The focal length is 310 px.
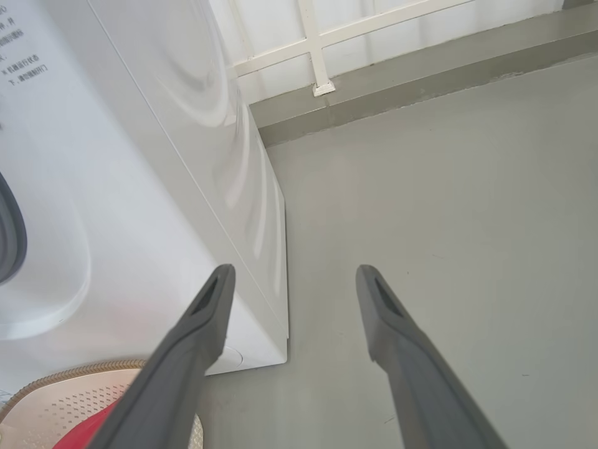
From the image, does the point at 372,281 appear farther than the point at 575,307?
No

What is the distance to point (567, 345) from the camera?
0.380 m

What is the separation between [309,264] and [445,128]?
0.545m

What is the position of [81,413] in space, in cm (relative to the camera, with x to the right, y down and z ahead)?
(-35.2, 30.6, 44.7)

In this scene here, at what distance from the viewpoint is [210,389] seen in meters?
0.475

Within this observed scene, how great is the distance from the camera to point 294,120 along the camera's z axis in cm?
104.3

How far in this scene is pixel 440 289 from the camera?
0.494m

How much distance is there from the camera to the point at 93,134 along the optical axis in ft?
0.667

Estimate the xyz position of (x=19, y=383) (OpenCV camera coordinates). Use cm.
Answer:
(-47.2, 26.7, 45.9)

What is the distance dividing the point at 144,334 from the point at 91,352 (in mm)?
104

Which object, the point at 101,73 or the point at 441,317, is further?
the point at 441,317

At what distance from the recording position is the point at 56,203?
0.836ft

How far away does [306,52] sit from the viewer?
3.413 feet

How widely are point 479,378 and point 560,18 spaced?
116.9 cm

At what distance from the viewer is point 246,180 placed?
1.561 feet

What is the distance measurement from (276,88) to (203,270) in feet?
3.447

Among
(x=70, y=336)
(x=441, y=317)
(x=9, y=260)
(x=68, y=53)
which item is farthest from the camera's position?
(x=441, y=317)

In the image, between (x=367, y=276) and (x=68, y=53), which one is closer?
(x=367, y=276)

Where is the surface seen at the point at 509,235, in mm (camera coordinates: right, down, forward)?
(361, 19, 532)

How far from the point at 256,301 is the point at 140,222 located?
0.590ft

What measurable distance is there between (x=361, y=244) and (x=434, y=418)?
574 mm

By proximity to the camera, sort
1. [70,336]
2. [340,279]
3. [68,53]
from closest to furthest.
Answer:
1. [68,53]
2. [70,336]
3. [340,279]

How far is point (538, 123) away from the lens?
2.408ft
